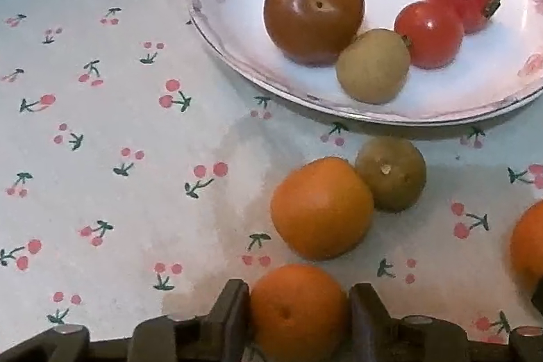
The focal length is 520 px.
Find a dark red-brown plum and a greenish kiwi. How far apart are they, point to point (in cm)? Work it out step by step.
Dark red-brown plum: at (314, 10), depth ~ 19.2 cm
Greenish kiwi: at (391, 174), depth ~ 17.7 cm
Offset across the image ~ 6.8 cm
Depth offset = 19.2 - 17.7 = 1.5 cm
Straight-line distance = sqrt(offset across the image**2 + depth offset**2) = sqrt(6.8**2 + 1.5**2) = 7.0 cm
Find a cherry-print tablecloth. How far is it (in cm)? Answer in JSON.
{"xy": [17, 136], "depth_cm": 21.0}
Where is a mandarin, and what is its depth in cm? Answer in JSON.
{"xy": [298, 313], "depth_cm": 14.5}
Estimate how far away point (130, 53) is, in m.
0.24
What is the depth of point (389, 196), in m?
0.18
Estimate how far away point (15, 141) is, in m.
0.21
